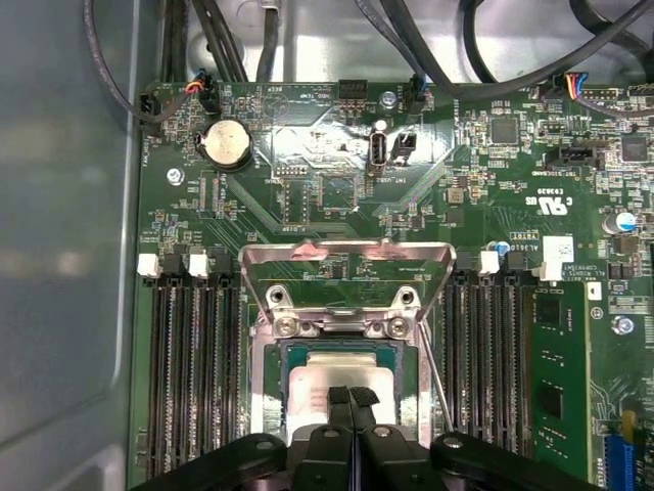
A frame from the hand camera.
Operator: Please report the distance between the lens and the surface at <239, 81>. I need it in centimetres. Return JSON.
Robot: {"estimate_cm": 19.4}
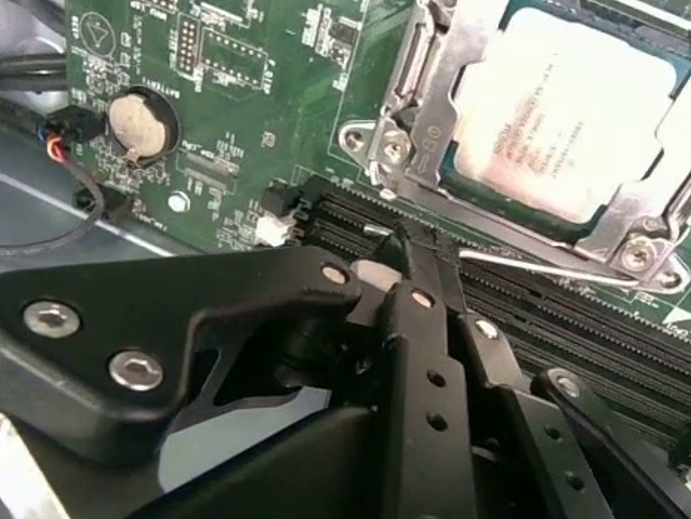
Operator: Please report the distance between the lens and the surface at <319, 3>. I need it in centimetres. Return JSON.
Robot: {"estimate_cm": 15.2}
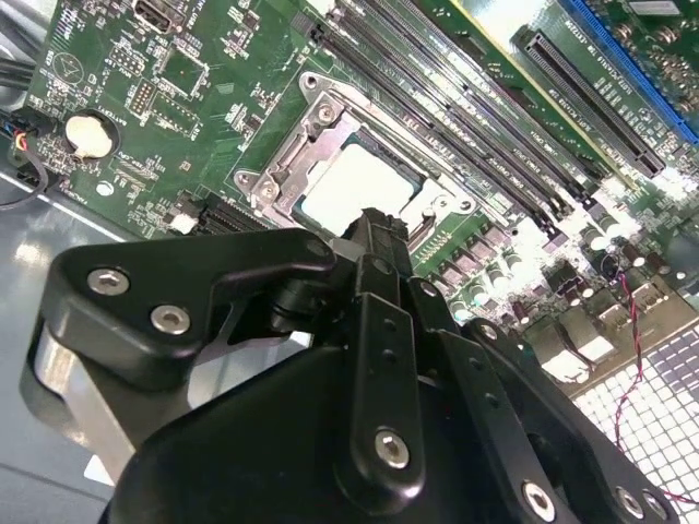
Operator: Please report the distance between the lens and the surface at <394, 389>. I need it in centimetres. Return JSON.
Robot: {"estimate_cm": 7.4}
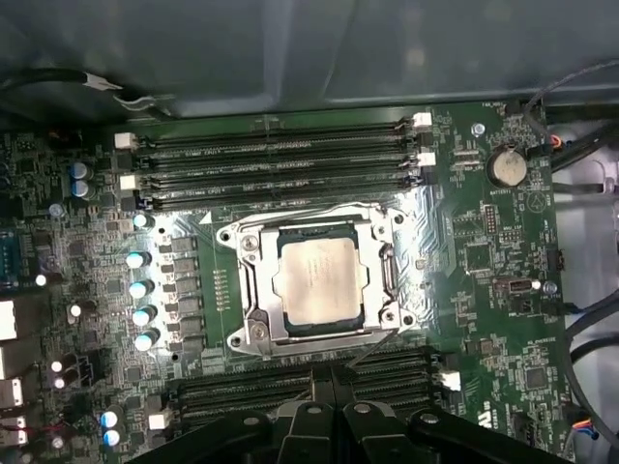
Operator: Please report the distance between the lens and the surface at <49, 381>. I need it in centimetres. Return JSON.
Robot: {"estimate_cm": 19.1}
